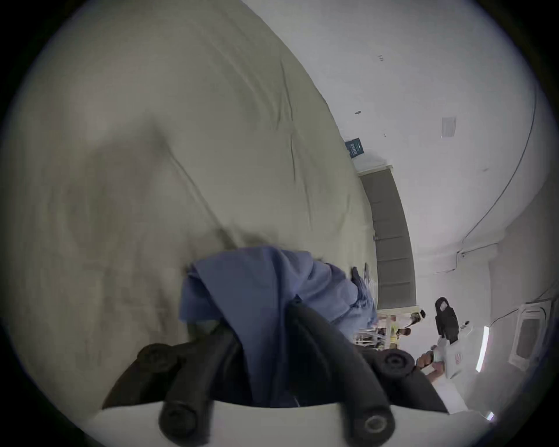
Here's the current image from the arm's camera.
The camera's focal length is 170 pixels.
Depth of the point at (280, 162) from the viewer? Roughly is fine.
Answer: 20 centimetres.
distance from camera to the point at (247, 190)? Roughly is fine.
Answer: 14 centimetres.
From the camera, how far is the point at (400, 193)? Roughly is fine.
Answer: 160 centimetres.
the point at (296, 162) or the point at (196, 202) nearer to camera
Answer: The point at (196, 202).
i need the depth for the point at (169, 223)
Roughly is fine.
Answer: 8 centimetres.
How long would a straight line from the point at (378, 168) to the point at (280, 162) be? Roughly is fine.
Answer: 148 centimetres.
